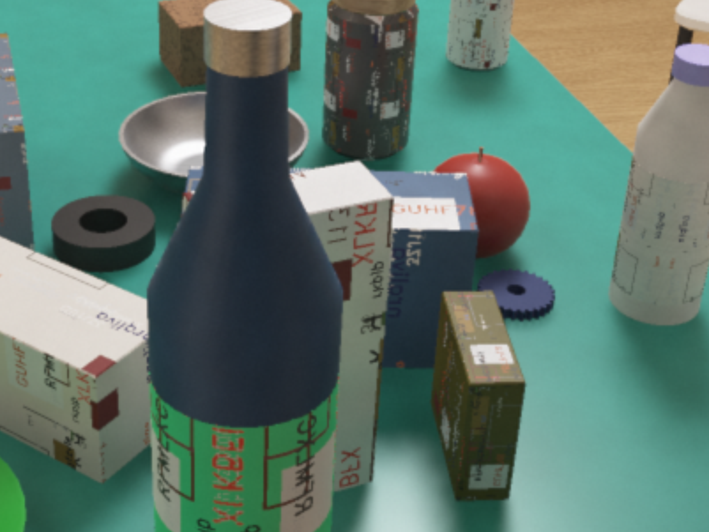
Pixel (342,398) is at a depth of 0.667 meters.
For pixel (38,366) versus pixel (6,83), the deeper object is pixel (6,83).
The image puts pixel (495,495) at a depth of 0.700 meters.
